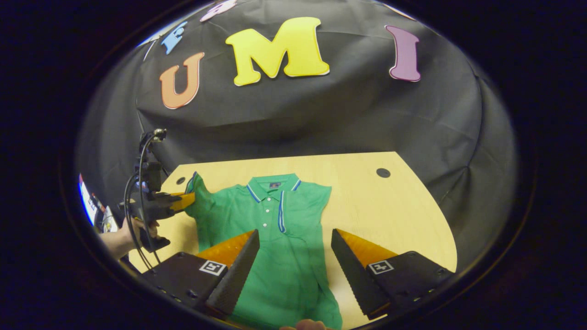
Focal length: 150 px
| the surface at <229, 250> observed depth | 9.5 cm |
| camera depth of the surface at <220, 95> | 46.8 cm |
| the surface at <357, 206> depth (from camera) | 35.6 cm |
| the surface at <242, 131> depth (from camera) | 57.7 cm |
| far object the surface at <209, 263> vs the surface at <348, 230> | the surface at <348, 230> |
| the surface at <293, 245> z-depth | 28.1 cm |
